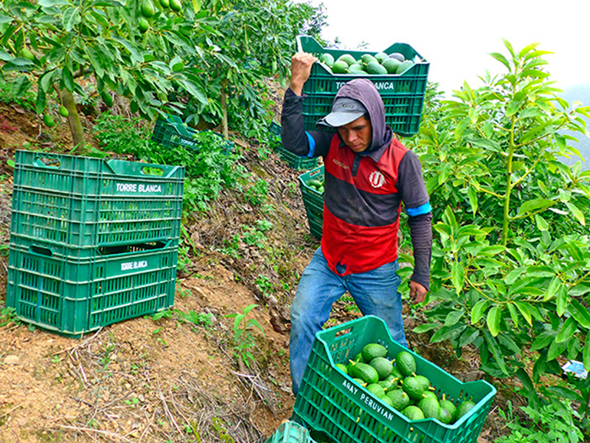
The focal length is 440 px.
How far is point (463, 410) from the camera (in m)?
2.043
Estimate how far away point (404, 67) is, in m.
2.932
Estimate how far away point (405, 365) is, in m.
2.287
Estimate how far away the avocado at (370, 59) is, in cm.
306.8
